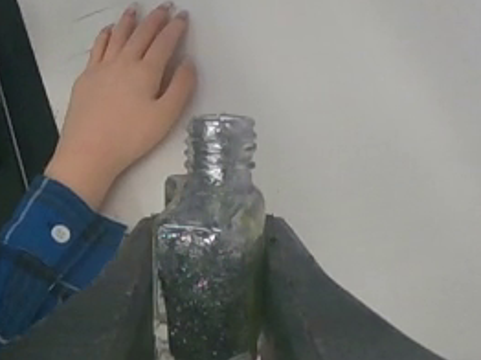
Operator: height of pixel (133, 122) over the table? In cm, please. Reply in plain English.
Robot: Its height is 3.5 centimetres.
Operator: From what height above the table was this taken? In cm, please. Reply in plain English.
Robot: The camera is at 45.3 centimetres.
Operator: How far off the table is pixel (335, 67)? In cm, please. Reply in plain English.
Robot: It's 0.0 centimetres up.
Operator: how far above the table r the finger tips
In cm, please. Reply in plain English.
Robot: I'd estimate 31.9 centimetres.
